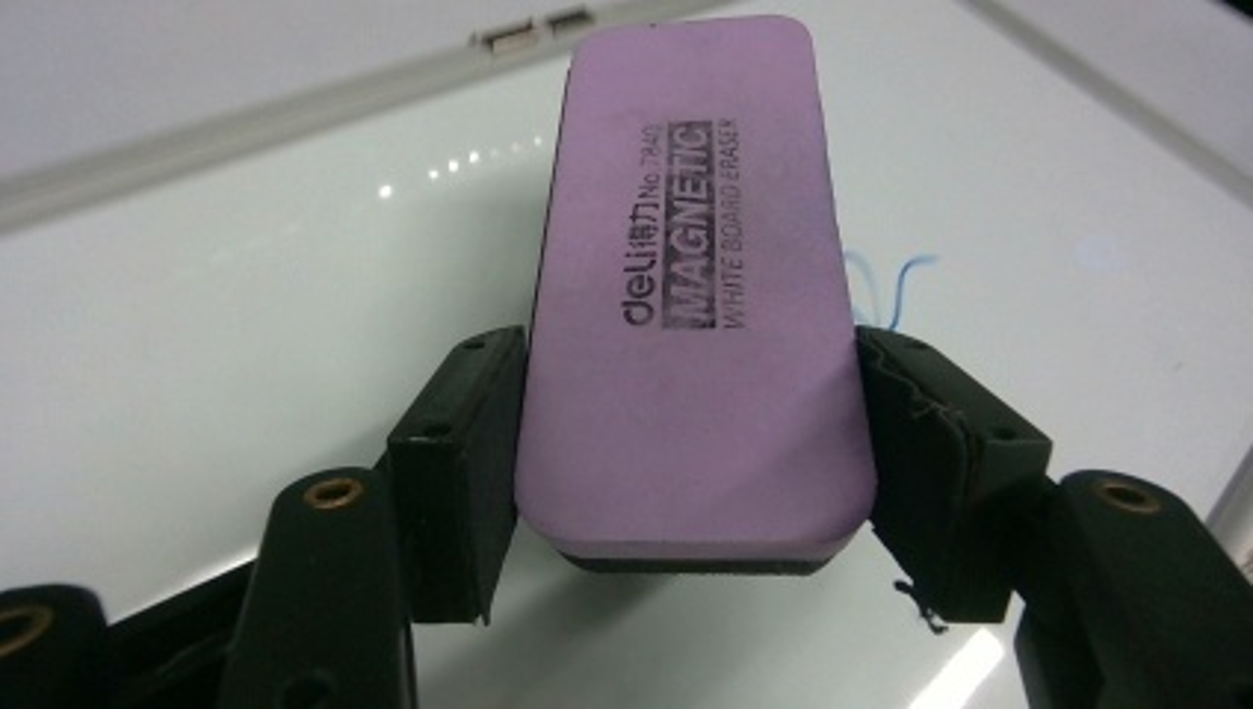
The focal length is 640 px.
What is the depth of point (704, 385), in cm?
9.4
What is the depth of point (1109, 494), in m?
0.068
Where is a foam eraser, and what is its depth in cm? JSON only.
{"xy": [698, 462], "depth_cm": 8.9}
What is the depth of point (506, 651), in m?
0.126
